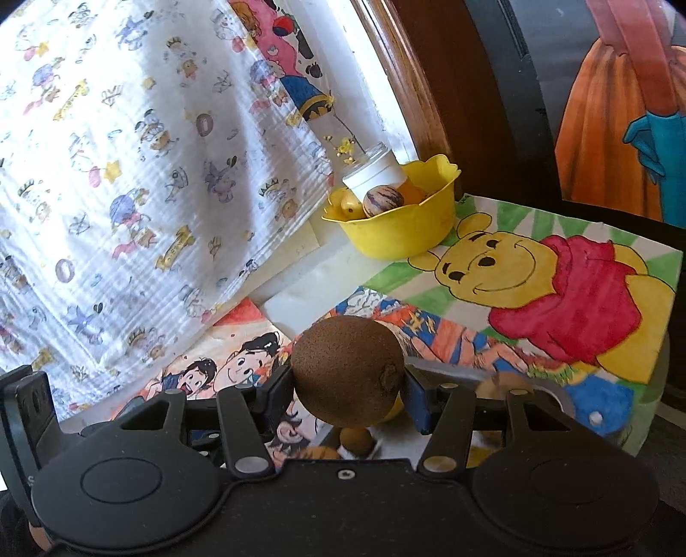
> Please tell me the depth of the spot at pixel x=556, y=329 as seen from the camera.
26.2 cm.
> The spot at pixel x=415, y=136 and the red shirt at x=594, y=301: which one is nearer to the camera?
It's the red shirt at x=594, y=301.
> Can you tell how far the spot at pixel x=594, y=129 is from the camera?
Looks like 39.7 cm.
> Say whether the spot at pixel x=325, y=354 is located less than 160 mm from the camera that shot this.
yes
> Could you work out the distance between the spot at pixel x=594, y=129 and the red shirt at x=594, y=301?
It comes to 39.3 cm.
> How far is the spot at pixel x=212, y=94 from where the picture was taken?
Depth: 37.7 cm.
